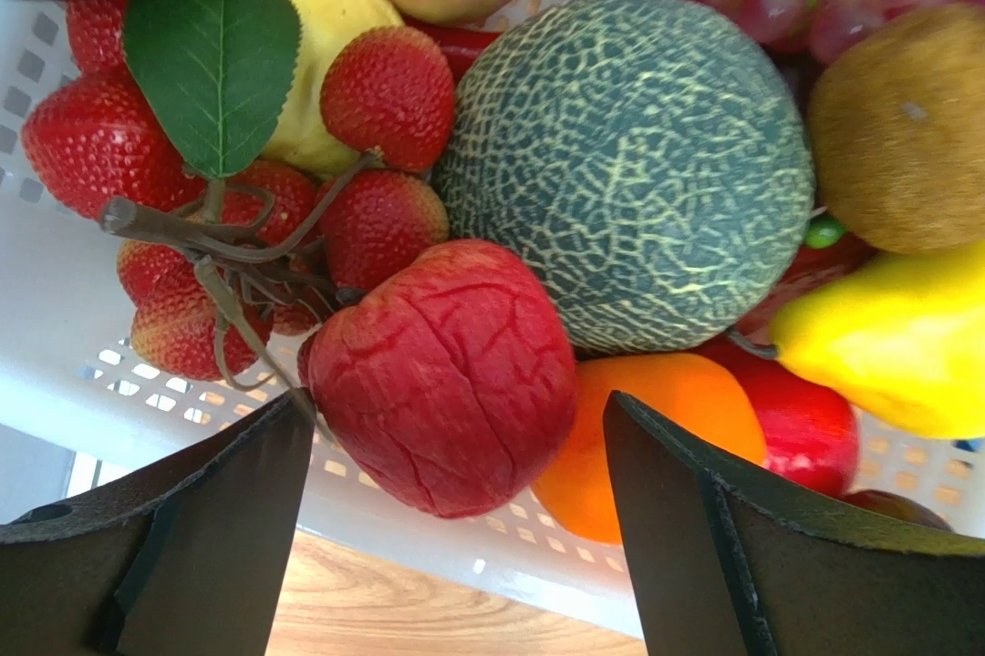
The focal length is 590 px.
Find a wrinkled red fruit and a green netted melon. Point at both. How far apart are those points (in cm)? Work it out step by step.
Wrinkled red fruit: at (446, 376), depth ~ 12.0 cm
Green netted melon: at (624, 164), depth ~ 14.7 cm
Gap in the image plane ~ 6.7 cm
Depth gap = 14.7 - 12.0 = 2.7 cm
Distance = sqrt(gap in the image plane**2 + depth gap**2) = sqrt(6.7**2 + 2.7**2) = 7.2 cm
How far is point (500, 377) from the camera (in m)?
0.123
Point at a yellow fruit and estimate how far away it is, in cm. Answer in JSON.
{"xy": [926, 329], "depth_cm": 17.4}
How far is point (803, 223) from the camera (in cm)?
16.8
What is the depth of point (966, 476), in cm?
20.9
